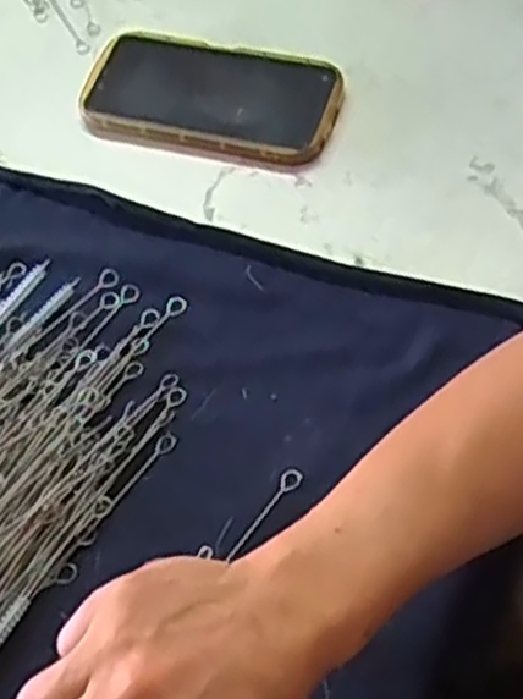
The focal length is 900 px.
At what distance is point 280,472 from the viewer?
482 mm

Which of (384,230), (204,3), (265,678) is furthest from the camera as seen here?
(204,3)

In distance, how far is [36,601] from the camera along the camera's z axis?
18.18 inches

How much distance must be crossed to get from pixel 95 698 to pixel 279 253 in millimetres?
306

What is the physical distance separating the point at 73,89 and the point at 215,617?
42.0 cm

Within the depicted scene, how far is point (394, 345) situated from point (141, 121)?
0.229m

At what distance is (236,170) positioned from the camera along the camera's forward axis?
1.897 ft

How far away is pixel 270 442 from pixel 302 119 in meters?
0.219

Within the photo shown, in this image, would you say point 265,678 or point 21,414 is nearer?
point 265,678

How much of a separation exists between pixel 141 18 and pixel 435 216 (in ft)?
0.856

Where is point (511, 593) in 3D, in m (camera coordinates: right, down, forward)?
(0.148, 0.144, 0.521)

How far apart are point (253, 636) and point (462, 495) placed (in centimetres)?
9.6

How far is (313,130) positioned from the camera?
22.91 inches

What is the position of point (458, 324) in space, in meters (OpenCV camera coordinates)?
(0.111, -0.014, 0.504)

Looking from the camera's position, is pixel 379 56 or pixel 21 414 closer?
pixel 21 414

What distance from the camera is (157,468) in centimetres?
48.7

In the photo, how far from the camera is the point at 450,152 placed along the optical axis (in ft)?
1.855

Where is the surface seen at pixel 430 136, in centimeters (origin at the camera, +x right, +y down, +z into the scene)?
(10.7, -13.4, 57.2)

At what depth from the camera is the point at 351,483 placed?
0.353 meters

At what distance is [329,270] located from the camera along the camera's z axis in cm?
53.1

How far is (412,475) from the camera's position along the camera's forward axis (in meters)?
0.343

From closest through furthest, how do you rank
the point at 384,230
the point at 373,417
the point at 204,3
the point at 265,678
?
the point at 265,678
the point at 373,417
the point at 384,230
the point at 204,3

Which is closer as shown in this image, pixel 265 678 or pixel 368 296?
pixel 265 678
